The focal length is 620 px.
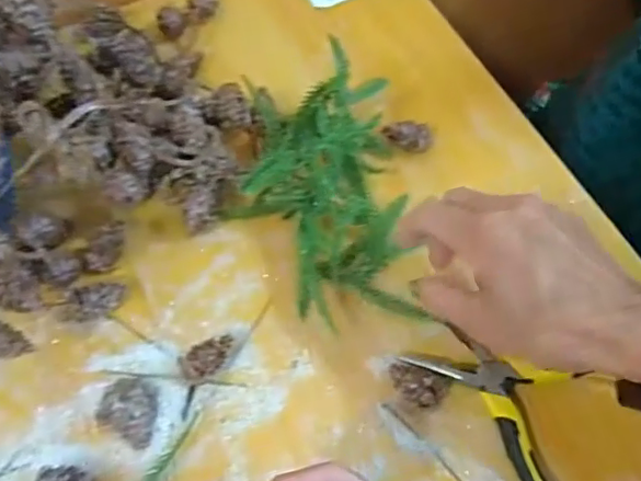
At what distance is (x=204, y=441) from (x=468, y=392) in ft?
0.514

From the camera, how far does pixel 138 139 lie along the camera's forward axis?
41.3 cm

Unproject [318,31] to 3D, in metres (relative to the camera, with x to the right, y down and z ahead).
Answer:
(0.000, -0.180, 0.539)

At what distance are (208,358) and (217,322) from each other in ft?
0.123

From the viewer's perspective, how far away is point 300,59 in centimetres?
52.5

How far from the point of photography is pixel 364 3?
0.551 meters

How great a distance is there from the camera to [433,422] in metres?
0.353

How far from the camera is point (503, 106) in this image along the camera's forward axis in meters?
0.464

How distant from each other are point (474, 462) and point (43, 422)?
25.9cm

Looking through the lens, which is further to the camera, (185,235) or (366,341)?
(185,235)

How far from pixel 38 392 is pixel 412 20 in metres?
0.401

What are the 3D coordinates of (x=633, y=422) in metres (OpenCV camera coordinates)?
(0.177, 0.103, 0.331)

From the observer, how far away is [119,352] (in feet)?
1.338

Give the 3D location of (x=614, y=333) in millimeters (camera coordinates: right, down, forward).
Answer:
(129, 41, 258)

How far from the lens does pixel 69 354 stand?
41.3 cm

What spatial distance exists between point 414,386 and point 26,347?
8.71 inches

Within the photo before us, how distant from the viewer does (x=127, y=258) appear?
441 mm

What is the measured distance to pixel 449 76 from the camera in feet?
1.603

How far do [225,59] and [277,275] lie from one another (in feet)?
0.686

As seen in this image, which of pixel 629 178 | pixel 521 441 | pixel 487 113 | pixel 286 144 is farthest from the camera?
pixel 629 178

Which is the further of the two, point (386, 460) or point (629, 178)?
point (629, 178)

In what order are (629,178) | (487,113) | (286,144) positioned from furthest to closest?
(629,178) → (487,113) → (286,144)

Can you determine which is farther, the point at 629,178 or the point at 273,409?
the point at 629,178
